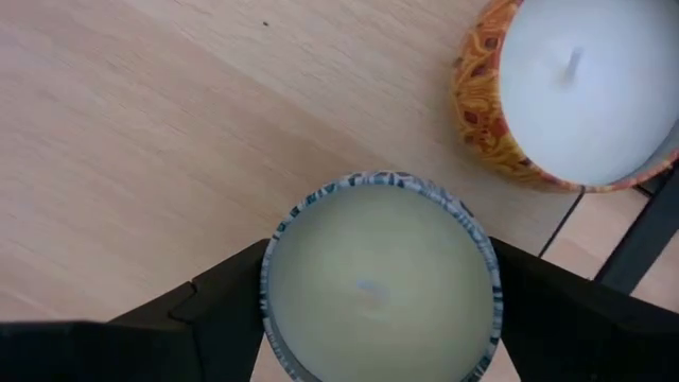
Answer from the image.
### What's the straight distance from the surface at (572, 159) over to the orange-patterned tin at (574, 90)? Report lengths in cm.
About 1.7 cm.

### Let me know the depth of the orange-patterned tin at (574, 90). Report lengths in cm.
About 8.5 cm.

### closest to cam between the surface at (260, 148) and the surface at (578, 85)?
The surface at (578, 85).

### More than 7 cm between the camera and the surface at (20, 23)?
Yes.

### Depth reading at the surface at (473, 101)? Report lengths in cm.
About 9.0 cm.

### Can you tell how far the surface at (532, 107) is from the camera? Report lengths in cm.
About 8.5 cm.

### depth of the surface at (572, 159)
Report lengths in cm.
About 8.8 cm.

